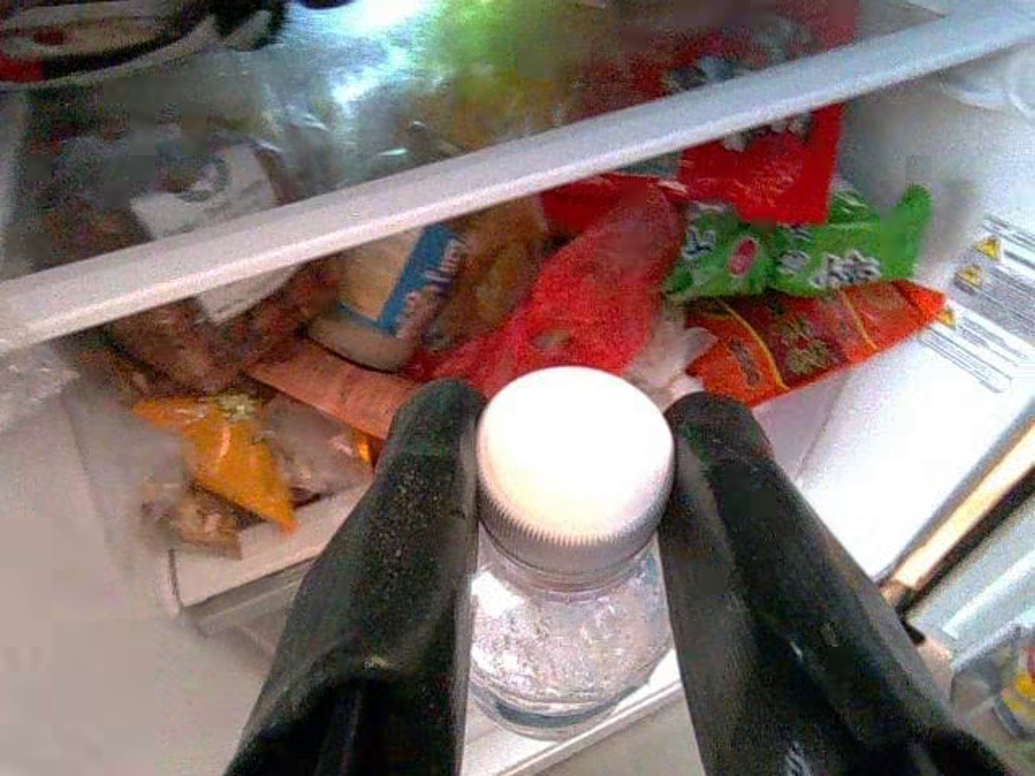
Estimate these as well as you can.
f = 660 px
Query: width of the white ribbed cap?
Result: Approximately 2.4 cm
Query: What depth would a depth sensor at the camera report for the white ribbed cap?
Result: Approximately 8.5 cm
